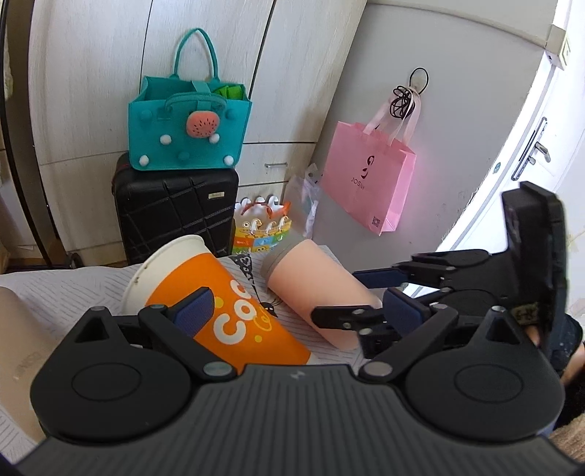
Q1. Roughly how much farther back than the point at (453, 242) is the point at (323, 231)? In centimetres, please. Just the number.
A1. 42.6

